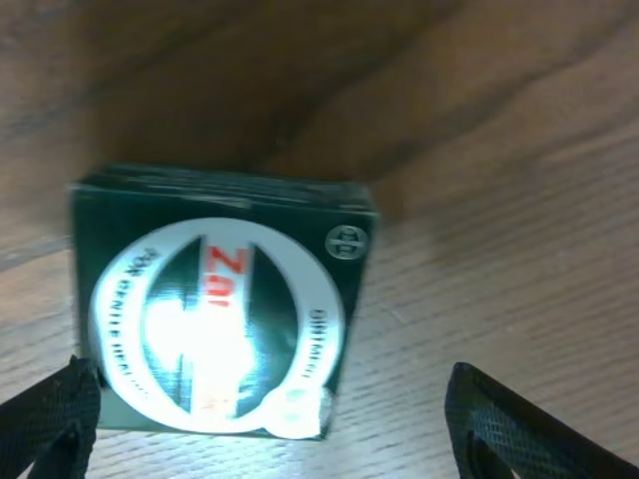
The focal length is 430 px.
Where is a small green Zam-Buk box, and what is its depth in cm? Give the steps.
Location: (220, 254)
Edge pixels: (77, 293), (352, 313)
Size in pixels = sqrt((352 - 77)**2 + (313 - 293)**2) = 276 px
True size ~ 6.0 cm
Distance = focal length * true size / size in pixels = 430 * 6.0 / 276 = 9.3 cm
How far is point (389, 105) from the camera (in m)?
0.11
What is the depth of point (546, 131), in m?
0.11
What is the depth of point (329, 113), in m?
0.11
